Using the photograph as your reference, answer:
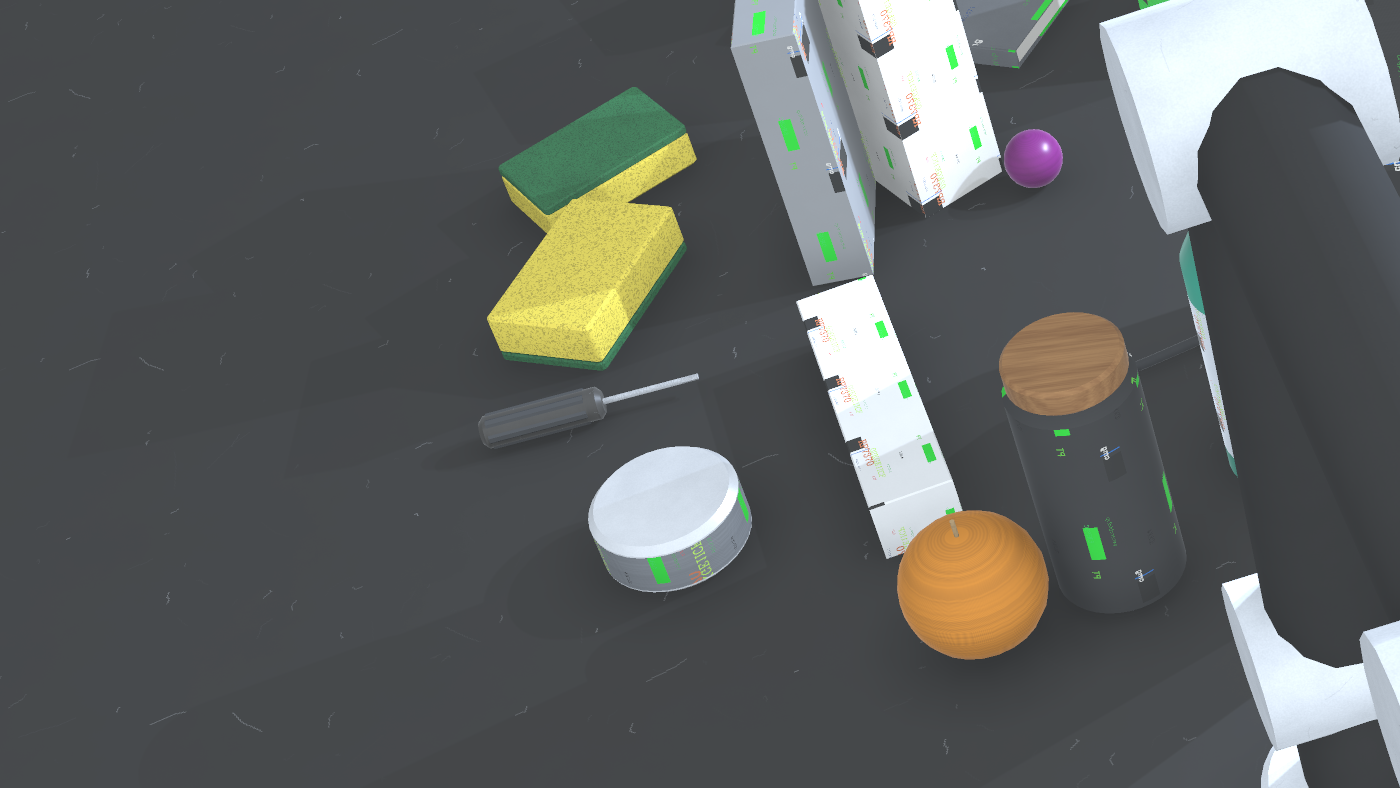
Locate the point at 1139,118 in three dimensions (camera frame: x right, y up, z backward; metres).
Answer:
(0.146, 0.091, -1.038)

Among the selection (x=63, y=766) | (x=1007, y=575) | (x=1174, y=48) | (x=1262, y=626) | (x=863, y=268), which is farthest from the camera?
(x=863, y=268)

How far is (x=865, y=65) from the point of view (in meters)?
1.811

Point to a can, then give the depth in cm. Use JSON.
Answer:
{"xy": [670, 519], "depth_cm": 167.4}

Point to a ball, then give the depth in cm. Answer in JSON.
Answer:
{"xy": [1033, 158], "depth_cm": 183.1}

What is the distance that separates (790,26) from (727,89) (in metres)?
0.294

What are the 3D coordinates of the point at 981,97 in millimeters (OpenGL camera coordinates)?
(166, 174, -1841)

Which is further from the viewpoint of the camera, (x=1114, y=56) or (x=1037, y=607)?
(x=1037, y=607)

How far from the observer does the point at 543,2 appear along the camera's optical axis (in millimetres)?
2172

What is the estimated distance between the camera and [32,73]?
230.5cm

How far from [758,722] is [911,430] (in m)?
0.185

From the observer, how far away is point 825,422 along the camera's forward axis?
68.95 inches

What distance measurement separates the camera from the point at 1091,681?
1546 millimetres

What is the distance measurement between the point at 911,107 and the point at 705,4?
330 millimetres

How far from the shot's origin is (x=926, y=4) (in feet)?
5.868

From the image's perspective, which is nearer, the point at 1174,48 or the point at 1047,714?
the point at 1174,48

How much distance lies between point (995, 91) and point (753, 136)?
6.16 inches

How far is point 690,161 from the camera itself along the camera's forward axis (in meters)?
1.971

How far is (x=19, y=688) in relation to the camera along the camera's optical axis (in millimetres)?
1781
